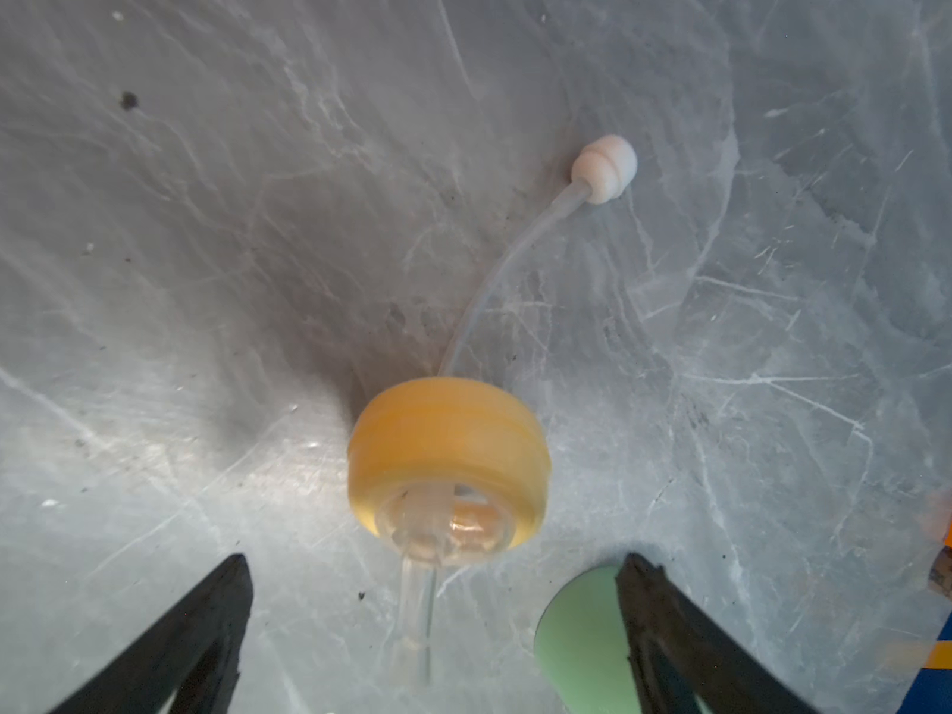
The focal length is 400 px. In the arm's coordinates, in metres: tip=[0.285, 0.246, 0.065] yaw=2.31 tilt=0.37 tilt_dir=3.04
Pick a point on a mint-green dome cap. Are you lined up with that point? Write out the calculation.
Mint-green dome cap: at (580, 636)
Spot straight below the gripper: (396, 466)
Error right in the image ~ 0.076 m
Error up in the image ~ -0.077 m
Image right, in the arm's axes = (cos(yaw), sin(yaw)) = (cos(2.31), sin(2.31)) = (-0.674, 0.739)
Image up, in the arm's axes = (-sin(yaw), cos(yaw)) = (-0.739, -0.674)
Move = error right * image right + error up * image up = 0.076 * (-0.674, 0.739) + (-0.077) * (-0.739, -0.674) = (0.006, 0.108) m
Goal = tip + move = (0.285, 0.246) + (0.006, 0.108) = (0.291, 0.354) m
Length of the move = sqrt(0.006**2 + 0.108**2) = 0.108 m
Lined up (within 0.02 m)? 0.108 >= 0.02, so no
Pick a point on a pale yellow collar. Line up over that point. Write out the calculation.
Pale yellow collar: at (447, 445)
Spot straight below the gripper: (396, 466)
Error right in the image ~ 0.006 m
Error up in the image ~ 0.027 m
Image right, in the arm's axes = (cos(yaw), sin(yaw)) = (cos(2.31), sin(2.31)) = (-0.674, 0.739)
Image up, in the arm's axes = (-sin(yaw), cos(yaw)) = (-0.739, -0.674)
Move = error right * image right + error up * image up = 0.006 * (-0.674, 0.739) + 0.027 * (-0.739, -0.674) = (-0.024, -0.014) m
Goal = tip + move = (0.285, 0.246) + (-0.024, -0.014) = (0.261, 0.232) m
Length of the move = sqrt((-0.024)**2 + (-0.014)**2) = 0.028 m
Lined up before the move (within 0.02 m)? 0.028 >= 0.02, so no
